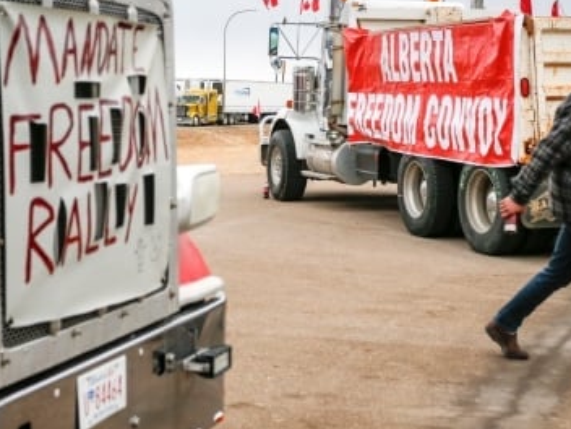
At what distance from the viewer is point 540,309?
30.1ft

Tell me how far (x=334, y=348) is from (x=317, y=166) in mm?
10620

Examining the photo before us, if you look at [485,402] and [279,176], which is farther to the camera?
[279,176]

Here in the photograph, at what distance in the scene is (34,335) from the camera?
10.6ft

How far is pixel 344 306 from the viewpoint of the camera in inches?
359

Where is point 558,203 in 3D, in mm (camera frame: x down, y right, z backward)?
(-60, 1543, -6786)

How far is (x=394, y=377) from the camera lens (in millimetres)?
6874

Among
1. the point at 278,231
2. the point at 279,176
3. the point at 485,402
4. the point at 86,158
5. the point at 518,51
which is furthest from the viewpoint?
the point at 279,176

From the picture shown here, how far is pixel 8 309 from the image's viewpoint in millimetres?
3089

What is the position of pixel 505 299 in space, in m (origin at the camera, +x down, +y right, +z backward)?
(0.68, 1.76, -9.61)

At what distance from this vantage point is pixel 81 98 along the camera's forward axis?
3327 millimetres

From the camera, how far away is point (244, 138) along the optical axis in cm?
4397

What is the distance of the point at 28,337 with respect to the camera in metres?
3.19

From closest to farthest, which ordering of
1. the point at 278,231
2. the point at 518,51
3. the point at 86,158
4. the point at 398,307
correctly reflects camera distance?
1. the point at 86,158
2. the point at 398,307
3. the point at 518,51
4. the point at 278,231

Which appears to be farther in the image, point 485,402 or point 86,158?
point 485,402

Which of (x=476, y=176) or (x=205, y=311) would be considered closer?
(x=205, y=311)

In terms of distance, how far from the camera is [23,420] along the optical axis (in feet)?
10.1

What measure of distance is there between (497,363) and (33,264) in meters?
4.64

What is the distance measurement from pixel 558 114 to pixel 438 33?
265 inches

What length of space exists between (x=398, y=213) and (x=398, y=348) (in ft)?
32.0

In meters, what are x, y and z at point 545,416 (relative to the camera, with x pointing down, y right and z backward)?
(1.04, 1.33, -6.18)

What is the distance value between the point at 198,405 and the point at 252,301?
519cm

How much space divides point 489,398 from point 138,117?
348 centimetres
